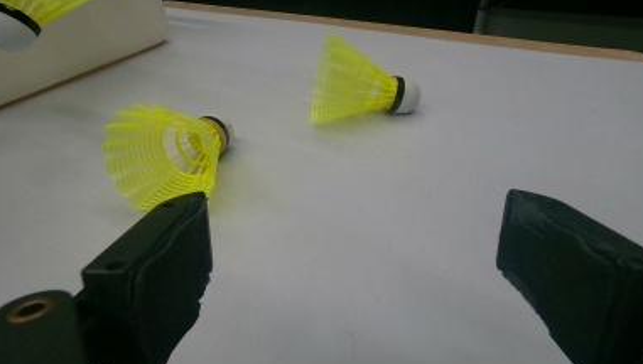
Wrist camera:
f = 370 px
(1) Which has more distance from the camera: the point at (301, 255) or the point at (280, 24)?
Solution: The point at (280, 24)
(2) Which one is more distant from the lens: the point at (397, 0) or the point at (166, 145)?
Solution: The point at (397, 0)
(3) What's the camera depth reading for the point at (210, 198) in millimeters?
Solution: 215 mm
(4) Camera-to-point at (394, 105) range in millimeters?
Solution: 271 mm
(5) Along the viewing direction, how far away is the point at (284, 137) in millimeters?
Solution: 268 mm
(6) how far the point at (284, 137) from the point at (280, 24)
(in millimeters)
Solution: 288 mm
